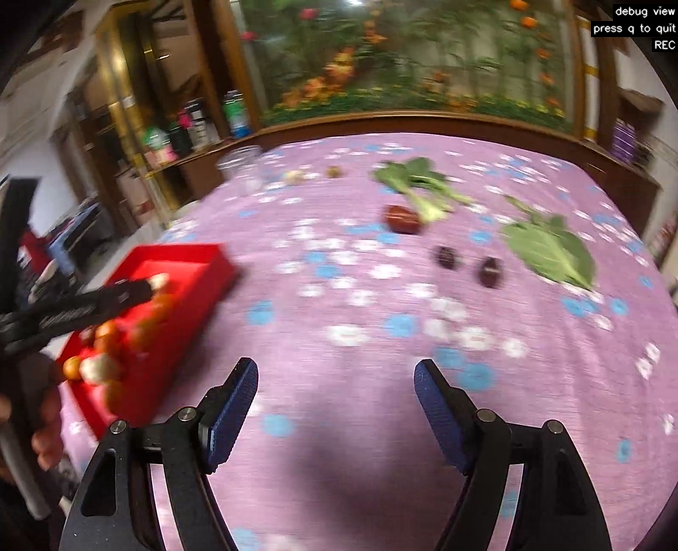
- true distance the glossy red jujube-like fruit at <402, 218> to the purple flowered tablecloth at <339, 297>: 116 mm.
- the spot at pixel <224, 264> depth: 245 mm.
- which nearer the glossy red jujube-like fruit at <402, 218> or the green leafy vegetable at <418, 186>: The glossy red jujube-like fruit.
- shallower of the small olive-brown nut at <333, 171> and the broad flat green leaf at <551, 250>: The broad flat green leaf.
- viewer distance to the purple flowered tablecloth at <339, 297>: 232 mm.
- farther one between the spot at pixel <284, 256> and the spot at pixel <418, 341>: The spot at pixel <284, 256>.
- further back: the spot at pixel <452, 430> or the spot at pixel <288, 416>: The spot at pixel <288, 416>.
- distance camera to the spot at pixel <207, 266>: 225 mm.
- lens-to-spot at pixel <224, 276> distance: 246 mm.
